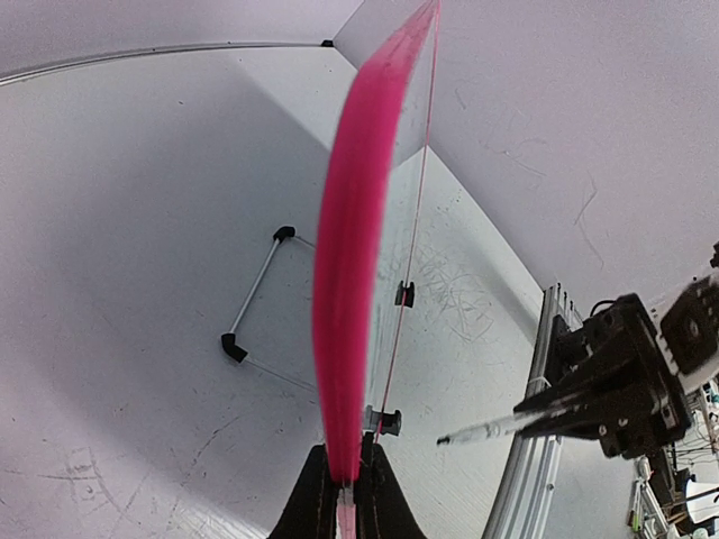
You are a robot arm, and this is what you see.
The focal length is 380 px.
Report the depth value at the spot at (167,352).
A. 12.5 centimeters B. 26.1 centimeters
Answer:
B
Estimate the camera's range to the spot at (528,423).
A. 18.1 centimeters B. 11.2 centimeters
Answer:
A
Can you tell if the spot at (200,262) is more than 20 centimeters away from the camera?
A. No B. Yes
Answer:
B
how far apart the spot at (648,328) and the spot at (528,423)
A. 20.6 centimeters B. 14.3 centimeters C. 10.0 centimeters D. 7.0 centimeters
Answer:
C
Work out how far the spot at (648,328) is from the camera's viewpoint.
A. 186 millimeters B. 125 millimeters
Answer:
A
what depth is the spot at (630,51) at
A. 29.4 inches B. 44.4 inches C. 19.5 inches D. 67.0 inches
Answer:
C
